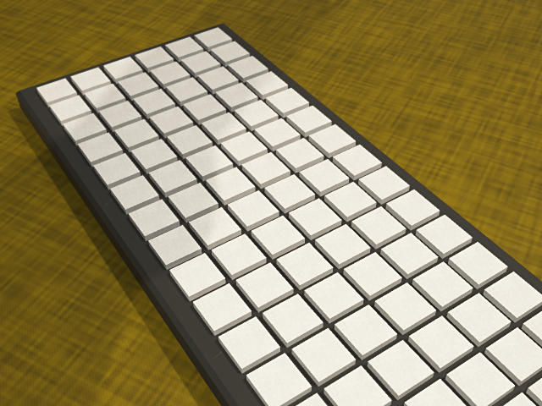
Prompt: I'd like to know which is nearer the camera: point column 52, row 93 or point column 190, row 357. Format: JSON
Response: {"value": "point column 190, row 357"}

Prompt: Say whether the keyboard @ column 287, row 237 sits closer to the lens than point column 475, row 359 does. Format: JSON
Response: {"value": false}

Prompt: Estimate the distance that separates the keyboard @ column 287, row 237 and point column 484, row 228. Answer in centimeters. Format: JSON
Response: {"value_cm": 9.4}

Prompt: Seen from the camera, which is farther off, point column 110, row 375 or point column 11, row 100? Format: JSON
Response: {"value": "point column 11, row 100"}

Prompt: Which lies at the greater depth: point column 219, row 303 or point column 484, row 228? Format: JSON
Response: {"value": "point column 484, row 228"}

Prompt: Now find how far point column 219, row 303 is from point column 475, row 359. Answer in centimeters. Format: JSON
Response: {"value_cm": 9.4}

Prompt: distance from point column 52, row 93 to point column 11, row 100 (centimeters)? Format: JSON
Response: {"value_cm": 4.3}

